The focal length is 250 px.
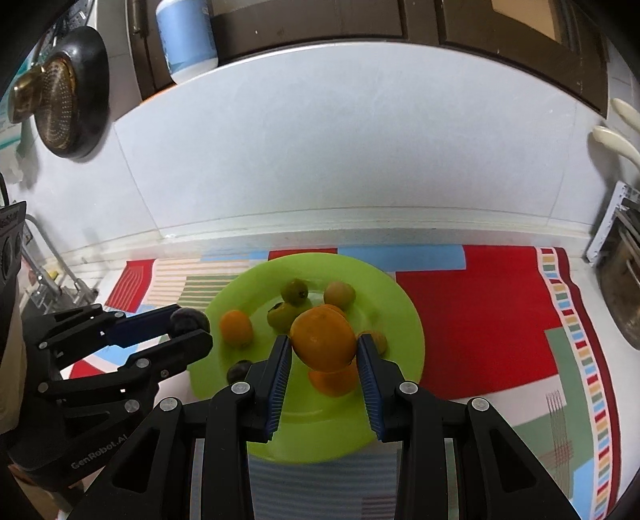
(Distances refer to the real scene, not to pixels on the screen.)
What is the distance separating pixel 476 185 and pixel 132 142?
428 millimetres

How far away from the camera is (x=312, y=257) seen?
282mm

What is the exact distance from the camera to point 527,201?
0.750ft

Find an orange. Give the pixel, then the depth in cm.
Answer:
[323, 339], 11.4 cm

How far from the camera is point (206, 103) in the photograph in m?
0.187

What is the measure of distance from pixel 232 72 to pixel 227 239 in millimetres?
206

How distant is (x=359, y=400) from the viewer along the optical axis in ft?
0.576

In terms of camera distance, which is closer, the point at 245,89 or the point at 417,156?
the point at 245,89

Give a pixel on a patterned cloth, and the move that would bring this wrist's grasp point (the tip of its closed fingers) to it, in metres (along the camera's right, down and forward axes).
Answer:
(480,320), offset (0.161, 0.010, 0.086)

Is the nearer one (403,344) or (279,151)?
(403,344)

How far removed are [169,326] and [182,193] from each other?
210 mm

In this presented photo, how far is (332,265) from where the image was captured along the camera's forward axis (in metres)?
0.271

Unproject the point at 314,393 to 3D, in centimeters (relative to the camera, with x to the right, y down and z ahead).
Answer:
(-0.8, 9.8, 18.9)

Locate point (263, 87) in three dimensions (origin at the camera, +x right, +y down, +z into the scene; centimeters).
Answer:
(-5.7, -17.9, 17.9)

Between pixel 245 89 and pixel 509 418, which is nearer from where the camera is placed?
pixel 509 418

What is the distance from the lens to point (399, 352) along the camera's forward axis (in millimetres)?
194

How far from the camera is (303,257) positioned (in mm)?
283

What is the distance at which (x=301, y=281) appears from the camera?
25.1cm

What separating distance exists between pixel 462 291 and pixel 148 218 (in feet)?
1.434
